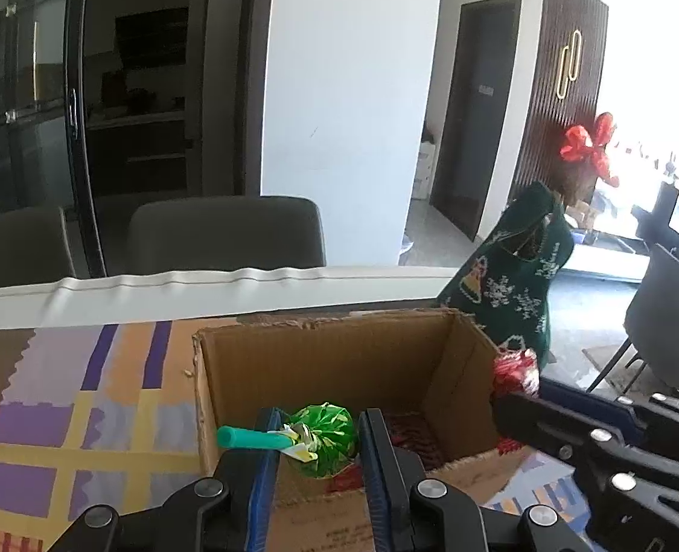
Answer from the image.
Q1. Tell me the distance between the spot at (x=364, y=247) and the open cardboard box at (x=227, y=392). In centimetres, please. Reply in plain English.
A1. A straight line from the spot at (x=364, y=247) to the open cardboard box at (x=227, y=392) would be 132.2 centimetres long.

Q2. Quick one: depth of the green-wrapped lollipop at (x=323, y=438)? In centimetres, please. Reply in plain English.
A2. The green-wrapped lollipop at (x=323, y=438) lies at roughly 10.8 centimetres from the camera.

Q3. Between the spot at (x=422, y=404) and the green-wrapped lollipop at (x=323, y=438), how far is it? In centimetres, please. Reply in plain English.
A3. Taking depth into account, the green-wrapped lollipop at (x=323, y=438) and the spot at (x=422, y=404) are 31.0 centimetres apart.

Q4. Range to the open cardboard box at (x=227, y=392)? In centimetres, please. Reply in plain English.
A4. In camera coordinates, the open cardboard box at (x=227, y=392) has a depth of 29.8 centimetres.

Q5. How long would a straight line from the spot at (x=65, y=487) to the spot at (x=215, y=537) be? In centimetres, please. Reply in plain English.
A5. The segment joining the spot at (x=65, y=487) and the spot at (x=215, y=537) has a length of 34.2 centimetres.

